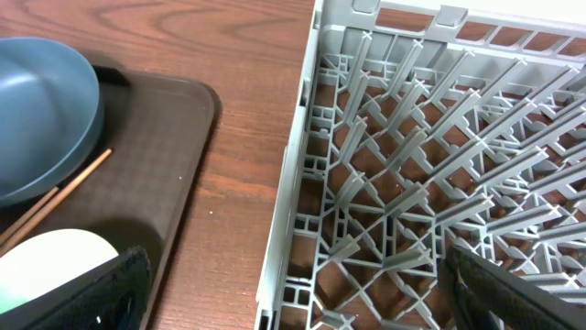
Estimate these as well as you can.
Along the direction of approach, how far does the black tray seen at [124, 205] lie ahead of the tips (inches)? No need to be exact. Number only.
8
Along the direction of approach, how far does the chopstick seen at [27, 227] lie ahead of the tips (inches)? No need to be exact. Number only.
7
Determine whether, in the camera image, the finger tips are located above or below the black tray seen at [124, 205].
below
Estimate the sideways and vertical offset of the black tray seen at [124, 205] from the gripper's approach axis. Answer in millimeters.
left: 176, then down: 99
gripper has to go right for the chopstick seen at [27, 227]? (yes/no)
no
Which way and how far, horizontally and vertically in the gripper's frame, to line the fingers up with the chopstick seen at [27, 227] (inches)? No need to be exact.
left: 10, then down: 4
